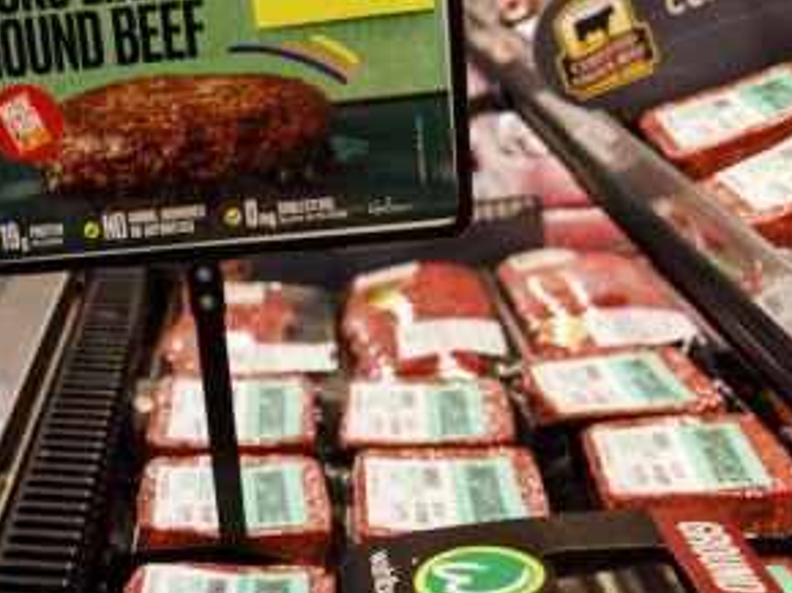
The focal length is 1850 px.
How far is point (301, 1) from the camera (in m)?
0.975
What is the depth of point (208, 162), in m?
0.997
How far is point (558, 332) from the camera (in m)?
1.415
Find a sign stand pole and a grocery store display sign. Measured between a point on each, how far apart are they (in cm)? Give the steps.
Sign stand pole: at (217, 400), depth ≈ 106.6 cm
Grocery store display sign: at (187, 39), depth ≈ 98.3 cm
Offset in the image plane ≈ 19.9 cm
Depth offset = 106.6 − 98.3 = 8.3 cm
Straight-line distance = √(offset in the image plane² + depth offset²) = √(19.9² + 8.3²) = 21.6 cm
